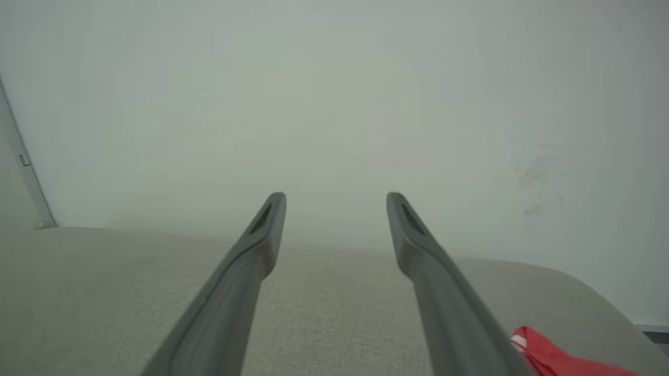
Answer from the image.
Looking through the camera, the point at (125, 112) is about 0.65 m away.
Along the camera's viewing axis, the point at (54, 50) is 0.62 m out.
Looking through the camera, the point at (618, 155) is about 0.50 m away.
